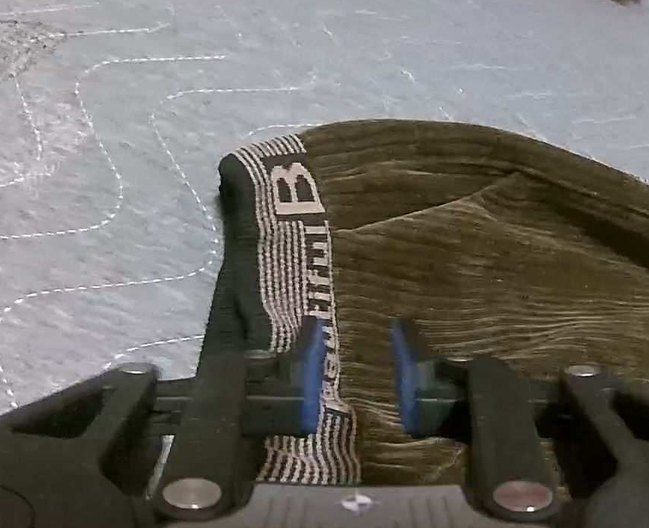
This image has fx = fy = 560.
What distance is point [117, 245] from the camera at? It's roughly 253 mm from the lens.
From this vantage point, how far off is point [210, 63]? Roughly 334 mm.
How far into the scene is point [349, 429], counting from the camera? 189 mm.
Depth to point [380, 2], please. Looks like 424 mm.
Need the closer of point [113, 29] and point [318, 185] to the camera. Point [318, 185] is nearer.
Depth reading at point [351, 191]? 263 mm, roughly.
